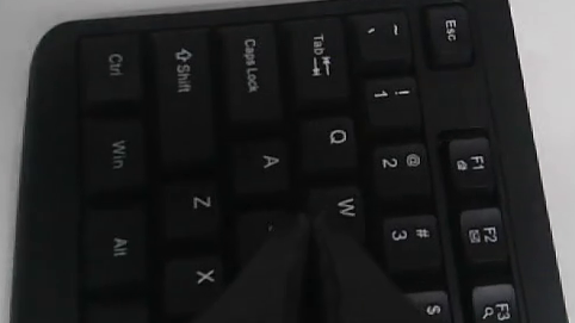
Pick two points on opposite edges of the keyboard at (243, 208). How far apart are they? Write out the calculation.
Actual size ≈ 14.1 cm
Edge pixels: (18, 218), (543, 196)
Apparent size = √((543 − 18)² + (218 − 196)²) = 525 px
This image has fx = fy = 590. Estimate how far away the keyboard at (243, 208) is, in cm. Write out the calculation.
Distance = focal length × actual size / apparent size = 590 × 14.1 / 525 = 15.8 cm
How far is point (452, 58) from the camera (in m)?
0.166
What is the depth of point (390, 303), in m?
0.080
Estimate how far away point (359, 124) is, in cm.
16.1
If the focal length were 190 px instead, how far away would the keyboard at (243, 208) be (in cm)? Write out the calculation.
Distance = focal length × actual size / apparent size = 190 × 14.1 / 525 = 5.1 cm
